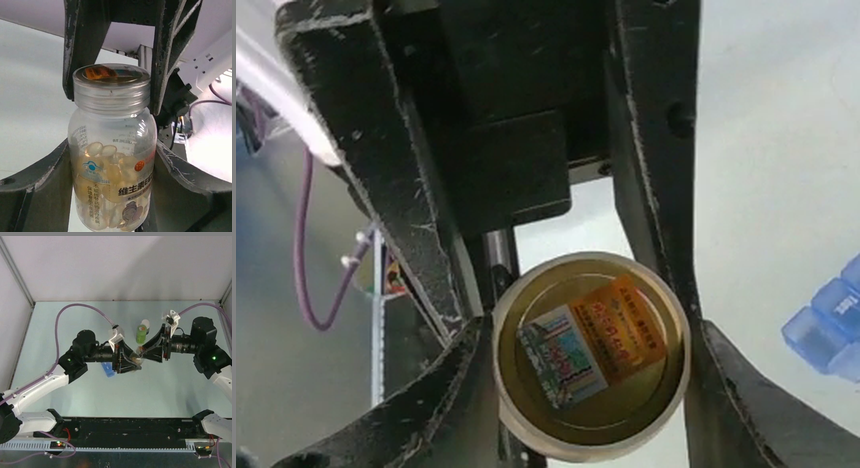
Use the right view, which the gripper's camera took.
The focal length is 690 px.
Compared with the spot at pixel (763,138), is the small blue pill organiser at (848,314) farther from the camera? No
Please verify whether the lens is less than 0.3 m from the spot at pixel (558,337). Yes
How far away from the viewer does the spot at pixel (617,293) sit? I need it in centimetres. 13.6 cm
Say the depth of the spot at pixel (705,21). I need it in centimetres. 67.2 cm
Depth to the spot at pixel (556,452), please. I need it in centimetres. 13.0 cm
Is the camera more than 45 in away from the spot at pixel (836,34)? No
